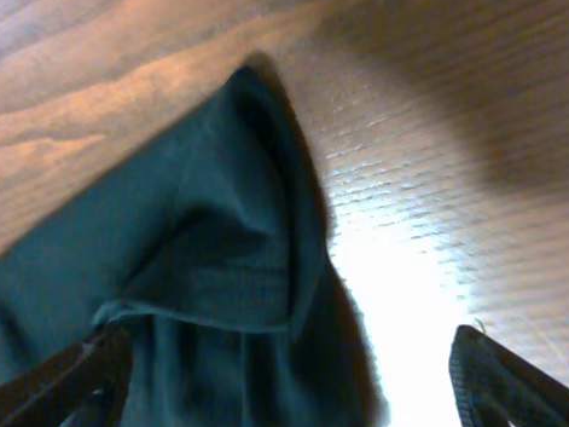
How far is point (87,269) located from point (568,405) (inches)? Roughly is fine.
8 inches.

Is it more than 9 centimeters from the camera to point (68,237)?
Yes.

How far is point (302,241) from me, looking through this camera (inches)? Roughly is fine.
6 inches.

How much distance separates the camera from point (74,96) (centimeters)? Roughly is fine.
18 centimeters.

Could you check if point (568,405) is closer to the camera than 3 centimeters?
No.

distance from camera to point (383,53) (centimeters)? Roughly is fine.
13 centimeters.

